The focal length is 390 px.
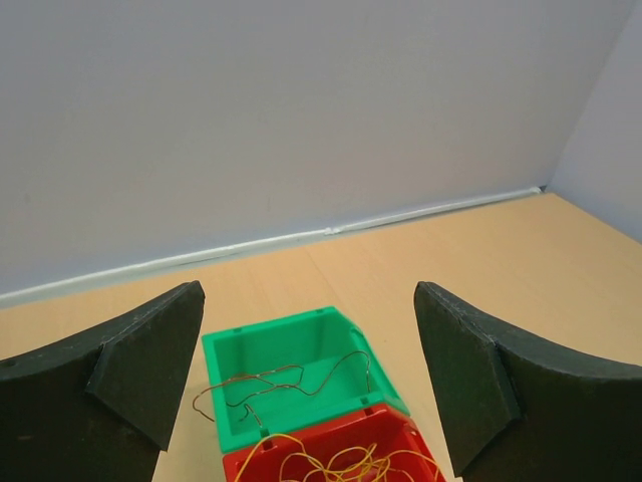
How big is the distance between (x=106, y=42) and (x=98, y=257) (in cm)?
28.6

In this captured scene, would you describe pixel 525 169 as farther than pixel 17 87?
Yes

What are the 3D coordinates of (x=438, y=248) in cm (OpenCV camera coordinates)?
(19.4, 0.3, 66.3)

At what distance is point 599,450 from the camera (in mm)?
56

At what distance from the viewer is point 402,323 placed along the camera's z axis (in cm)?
52.2

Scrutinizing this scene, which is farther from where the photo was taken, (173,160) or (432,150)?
(432,150)

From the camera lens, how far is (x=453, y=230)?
71.0 centimetres

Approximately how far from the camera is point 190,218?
0.57 meters

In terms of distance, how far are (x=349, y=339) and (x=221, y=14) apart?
1.284 feet

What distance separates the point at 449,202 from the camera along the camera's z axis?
0.79 metres

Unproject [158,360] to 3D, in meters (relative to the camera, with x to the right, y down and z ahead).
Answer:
(-0.047, 0.032, 0.111)

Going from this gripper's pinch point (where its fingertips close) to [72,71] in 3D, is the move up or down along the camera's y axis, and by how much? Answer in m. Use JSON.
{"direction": "up", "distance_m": 0.201}

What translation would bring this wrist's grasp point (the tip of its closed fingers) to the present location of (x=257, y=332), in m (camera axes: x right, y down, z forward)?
(-0.062, 0.071, 0.248)

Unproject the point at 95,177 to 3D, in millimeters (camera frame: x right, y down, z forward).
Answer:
(-284, -87, 485)

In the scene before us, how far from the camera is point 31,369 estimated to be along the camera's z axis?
0.07m

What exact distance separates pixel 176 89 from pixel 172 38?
5.5cm

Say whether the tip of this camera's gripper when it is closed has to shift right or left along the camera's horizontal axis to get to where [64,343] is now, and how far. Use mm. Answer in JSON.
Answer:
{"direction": "left", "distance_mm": 53}

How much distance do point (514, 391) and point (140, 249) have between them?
1.913ft

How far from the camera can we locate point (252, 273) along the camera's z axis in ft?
1.90

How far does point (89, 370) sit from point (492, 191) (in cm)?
86.6

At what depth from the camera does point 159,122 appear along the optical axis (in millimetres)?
477

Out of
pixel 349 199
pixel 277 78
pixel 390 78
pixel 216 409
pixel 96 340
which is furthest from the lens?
pixel 349 199

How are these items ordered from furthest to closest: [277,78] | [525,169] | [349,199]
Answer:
[525,169]
[349,199]
[277,78]

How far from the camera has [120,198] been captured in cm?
51.5

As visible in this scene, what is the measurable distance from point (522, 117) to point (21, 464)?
2.751 feet

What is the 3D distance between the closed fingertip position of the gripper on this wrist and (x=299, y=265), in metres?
0.45

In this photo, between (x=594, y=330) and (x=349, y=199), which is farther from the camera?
(x=349, y=199)
